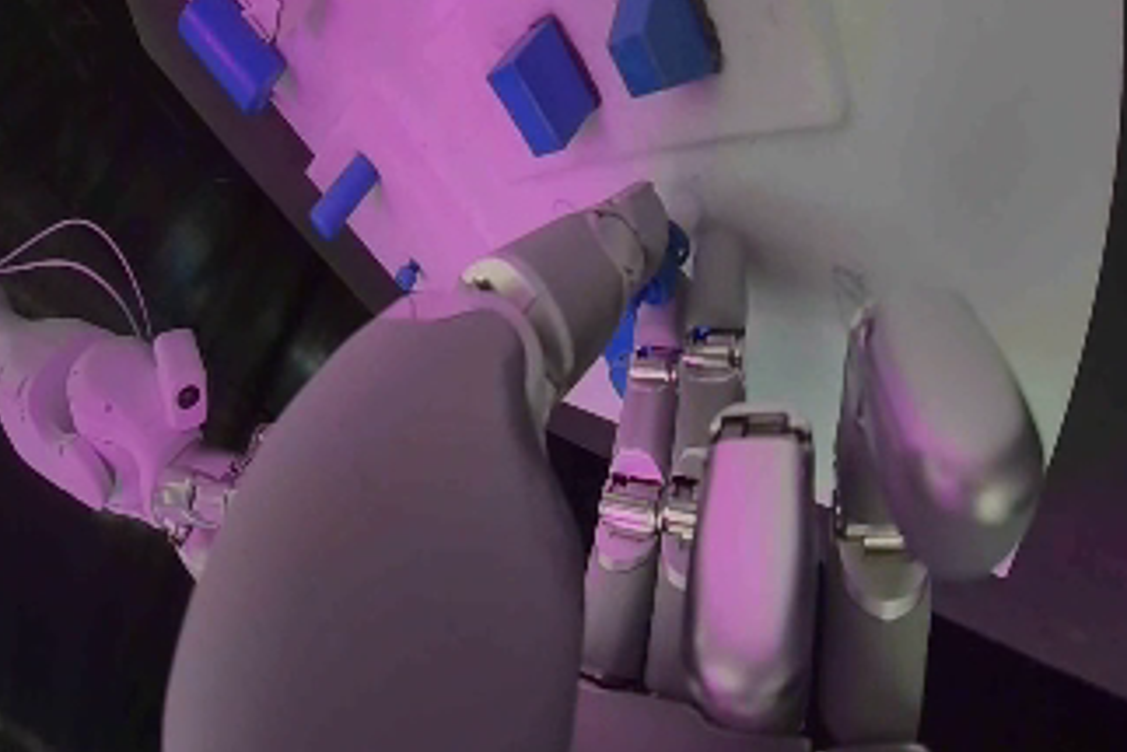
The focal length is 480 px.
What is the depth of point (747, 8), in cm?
7.3
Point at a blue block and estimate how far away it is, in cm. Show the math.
Pixel: (540, 78)
Edges: (518, 43), (573, 132)
Span in pixels = √((573 - 518)² + (132 - 43)²) = 105 px
True span ≈ 2.1 cm
Distance from the camera = focal length · true span / span in pixels = 480 · 2.1 / 105 = 9.6 cm
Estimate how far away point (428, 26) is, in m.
0.140
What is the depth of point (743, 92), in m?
0.087
